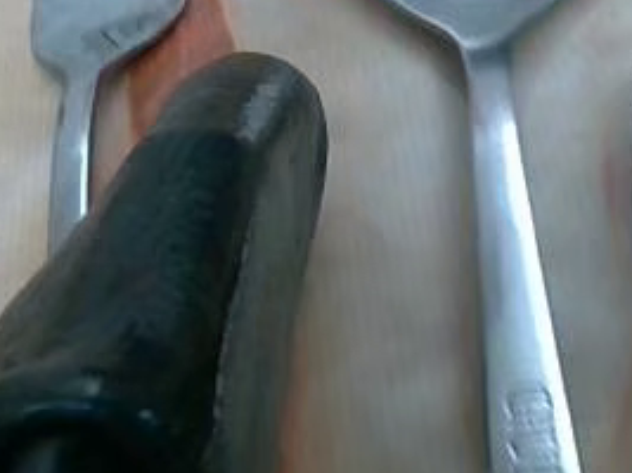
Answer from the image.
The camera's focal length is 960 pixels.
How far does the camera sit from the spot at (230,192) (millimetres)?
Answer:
82 millimetres
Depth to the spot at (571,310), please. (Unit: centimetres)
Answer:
9.4 centimetres
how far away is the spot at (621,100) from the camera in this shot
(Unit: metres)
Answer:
0.105 metres
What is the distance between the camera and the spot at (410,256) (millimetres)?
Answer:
103 millimetres
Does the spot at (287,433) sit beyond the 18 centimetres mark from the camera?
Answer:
no
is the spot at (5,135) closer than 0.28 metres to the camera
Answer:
yes
